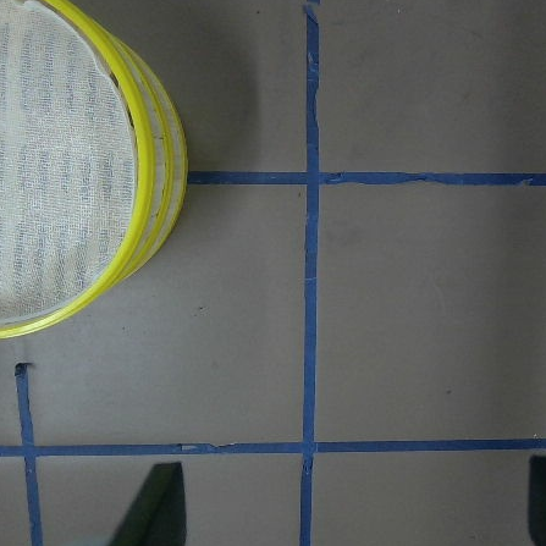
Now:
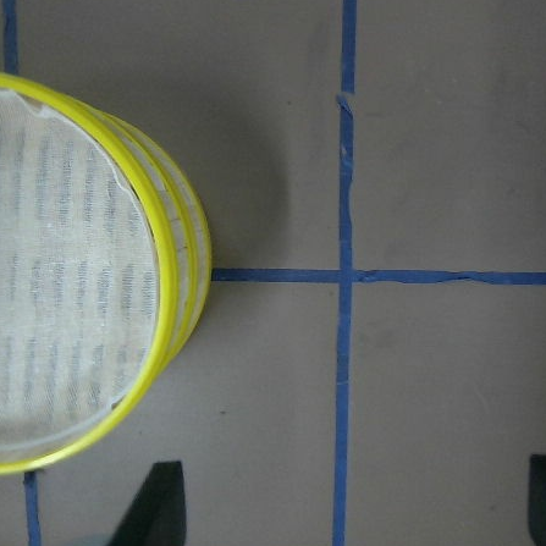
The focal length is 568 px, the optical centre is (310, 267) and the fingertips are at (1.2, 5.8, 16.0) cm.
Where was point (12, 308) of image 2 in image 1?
[1, 191]
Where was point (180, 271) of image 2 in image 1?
[156, 156]
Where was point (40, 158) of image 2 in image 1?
[24, 50]
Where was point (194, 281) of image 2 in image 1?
[171, 174]
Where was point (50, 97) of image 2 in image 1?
out of view
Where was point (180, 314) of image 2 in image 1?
[157, 198]
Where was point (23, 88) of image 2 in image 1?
out of view
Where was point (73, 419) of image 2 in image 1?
[61, 297]
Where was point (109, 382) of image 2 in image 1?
[93, 262]
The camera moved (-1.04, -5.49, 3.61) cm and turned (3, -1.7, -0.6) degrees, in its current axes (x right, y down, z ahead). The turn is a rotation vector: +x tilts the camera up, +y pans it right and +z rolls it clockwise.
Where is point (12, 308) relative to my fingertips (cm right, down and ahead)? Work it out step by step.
Match in image 1: (1, 191)
Lens distortion: small
Without the rotation = (1, 191) rotated by (-3, 1.7, 0.6) degrees = (25, 219)
Parallax in y = 219 - 308 = -89 px
Pixels from centre = 219 - 267 = -48 px
Depth = (focal length * move down - pixels from centre * move ahead) / parallax = (568 * (-5.49) - (-48) * 3.61) / (-89) = (-3118.32 - (-173.28)) / (-89) = -2945.04 / (-89) = 33.1 cm
Right of the camera = (x - centre x) * depth / focal length = (12 - 310) * 33.1 / 568 = -17.4 cm
Down from the camera = (y - centre y) * depth / focal length = (308 - 267) * 33.1 / 568 = 2.4 cm
Offset = (right, down, depth) - fingertips = (-17.4, 2.4, 33.1) - (1.2, 5.8, 16.0) = (-18.6, -3.4, 17.1) cm
Between the fingers? no
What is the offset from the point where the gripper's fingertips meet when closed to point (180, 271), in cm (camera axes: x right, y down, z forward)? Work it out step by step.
Match in image 1: (156, 156)
Lens distortion: small
Without the rotation = (156, 156) rotated by (-3, 1.7, 0.6) degrees = (176, 186)
Parallax in y = 186 - 271 = -85 px
Pixels from centre = 186 - 267 = -81 px
Depth = (focal length * move down - pixels from centre * move ahead) / parallax = (568 * (-5.49) - (-81) * 3.61) / (-85) = (-3118.32 - (-292.41)) / (-85) = -2825.91 / (-85) = 33.2 cm
Right of the camera = (x - centre x) * depth / focal length = (180 - 310) * 33.2 / 568 = -7.6 cm
Down from the camera = (y - centre y) * depth / focal length = (271 - 267) * 33.2 / 568 = 0.2 cm
Offset = (right, down, depth) - fingertips = (-7.6, 0.2, 33.2) - (1.2, 5.8, 16.0) = (-8.8, -5.6, 17.2) cm
Between the fingers? no
